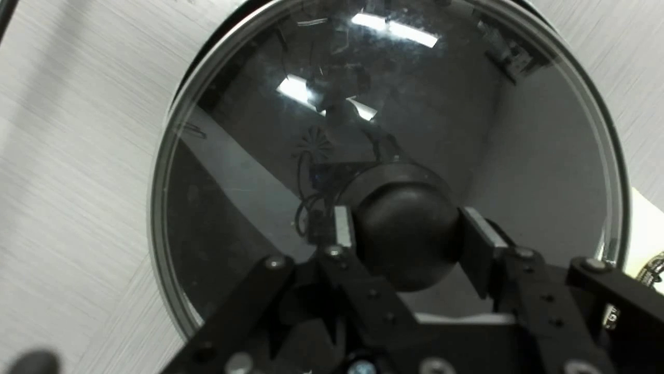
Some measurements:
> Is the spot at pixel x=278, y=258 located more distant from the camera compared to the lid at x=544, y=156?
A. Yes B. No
B
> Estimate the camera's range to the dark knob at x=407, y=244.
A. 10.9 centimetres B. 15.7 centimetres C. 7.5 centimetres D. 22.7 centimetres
B
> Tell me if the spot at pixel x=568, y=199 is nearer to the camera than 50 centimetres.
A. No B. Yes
B
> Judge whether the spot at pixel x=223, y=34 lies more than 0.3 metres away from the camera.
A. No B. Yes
A
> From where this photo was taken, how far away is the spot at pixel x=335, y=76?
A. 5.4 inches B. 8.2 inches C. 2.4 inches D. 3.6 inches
B
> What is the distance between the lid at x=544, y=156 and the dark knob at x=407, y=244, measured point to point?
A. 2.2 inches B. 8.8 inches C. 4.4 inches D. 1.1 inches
C
